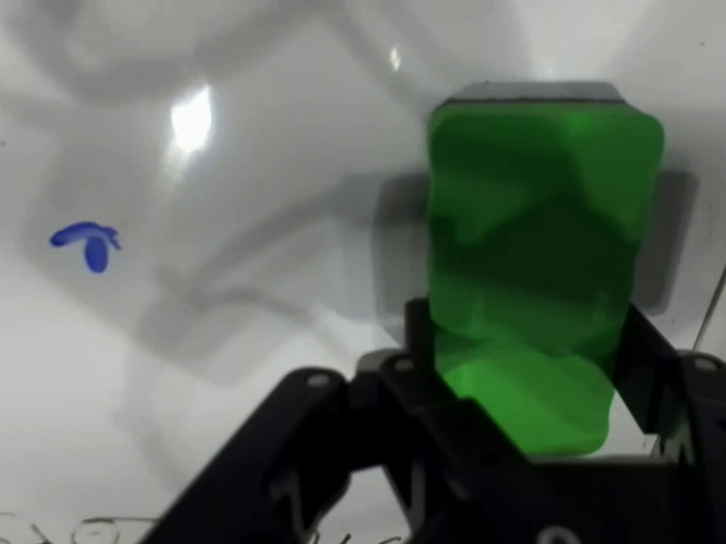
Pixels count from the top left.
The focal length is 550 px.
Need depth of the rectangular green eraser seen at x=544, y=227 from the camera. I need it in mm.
134mm.

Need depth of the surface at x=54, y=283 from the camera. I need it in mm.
175mm.

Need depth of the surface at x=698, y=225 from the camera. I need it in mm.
157mm.

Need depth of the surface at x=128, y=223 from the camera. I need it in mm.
166mm.

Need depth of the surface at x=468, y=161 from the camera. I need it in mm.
130mm.

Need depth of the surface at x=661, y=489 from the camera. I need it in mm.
85mm.

